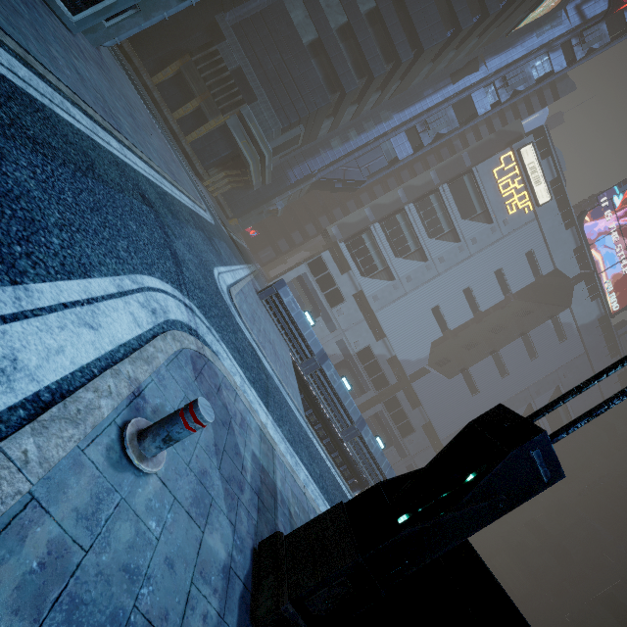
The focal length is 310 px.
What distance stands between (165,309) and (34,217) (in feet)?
6.31

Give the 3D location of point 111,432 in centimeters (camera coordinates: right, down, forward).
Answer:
(-150, 88, 232)

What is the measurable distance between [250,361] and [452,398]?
53121 mm

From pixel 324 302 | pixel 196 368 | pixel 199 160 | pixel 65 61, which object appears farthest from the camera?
pixel 324 302

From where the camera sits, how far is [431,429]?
55438mm

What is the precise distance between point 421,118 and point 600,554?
219 ft

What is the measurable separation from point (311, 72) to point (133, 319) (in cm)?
3097

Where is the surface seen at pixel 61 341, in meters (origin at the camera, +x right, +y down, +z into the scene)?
(-1.89, 0.21, 2.35)

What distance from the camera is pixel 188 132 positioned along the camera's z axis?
2597 centimetres

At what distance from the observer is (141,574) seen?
1930mm

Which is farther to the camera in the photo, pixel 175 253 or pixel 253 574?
pixel 175 253

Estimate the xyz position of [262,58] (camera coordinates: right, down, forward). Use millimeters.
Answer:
(-4271, -21191, 26031)

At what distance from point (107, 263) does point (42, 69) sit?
4.26 metres

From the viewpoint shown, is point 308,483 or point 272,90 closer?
point 308,483

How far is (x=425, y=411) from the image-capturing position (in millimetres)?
52188

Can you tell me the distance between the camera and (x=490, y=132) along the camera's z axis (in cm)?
6269

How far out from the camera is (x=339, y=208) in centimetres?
5953

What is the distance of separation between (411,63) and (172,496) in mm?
38576

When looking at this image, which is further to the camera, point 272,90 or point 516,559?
point 516,559

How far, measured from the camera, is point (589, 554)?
150 ft

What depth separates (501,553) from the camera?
5206 cm

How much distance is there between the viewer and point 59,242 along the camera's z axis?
3.01 m

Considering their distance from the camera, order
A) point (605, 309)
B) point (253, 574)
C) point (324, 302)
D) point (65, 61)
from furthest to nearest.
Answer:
point (605, 309), point (324, 302), point (65, 61), point (253, 574)
